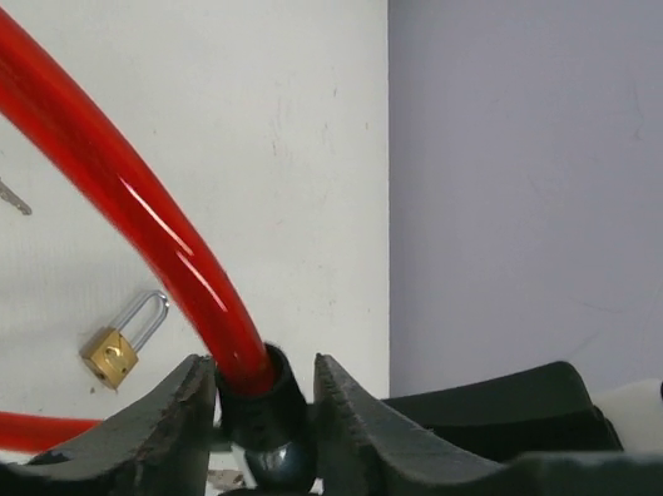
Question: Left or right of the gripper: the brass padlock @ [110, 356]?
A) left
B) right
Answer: A

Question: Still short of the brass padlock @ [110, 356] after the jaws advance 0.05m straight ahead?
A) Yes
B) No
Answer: A

